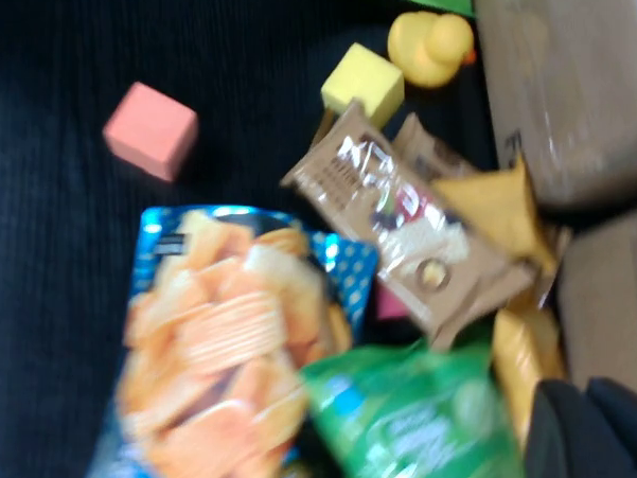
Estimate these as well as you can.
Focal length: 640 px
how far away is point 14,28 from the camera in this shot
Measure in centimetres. 38.2 cm
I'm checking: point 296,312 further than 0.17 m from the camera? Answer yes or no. yes
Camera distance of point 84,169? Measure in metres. 0.372 m
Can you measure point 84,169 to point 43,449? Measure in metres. 0.154 m
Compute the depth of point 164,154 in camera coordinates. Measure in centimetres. 35.6 cm
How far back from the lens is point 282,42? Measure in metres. 0.415 m
